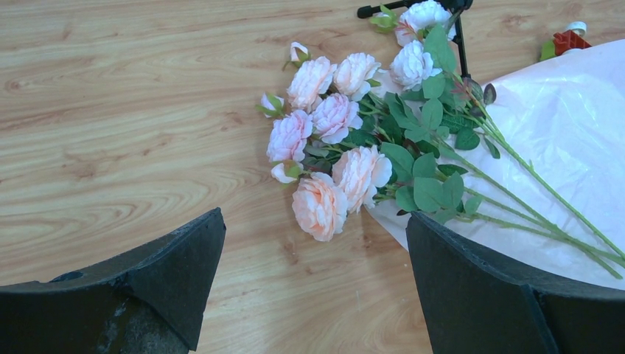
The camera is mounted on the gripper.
Along the line the hand is pointing, how far ahead of the fingertips does the crinkled pink bouquet lie? No need to be exact. roughly 212 mm
In which direction and by how much should the end effector translate sideways to align with the crinkled pink bouquet? No need to be exact. 71 mm to the right
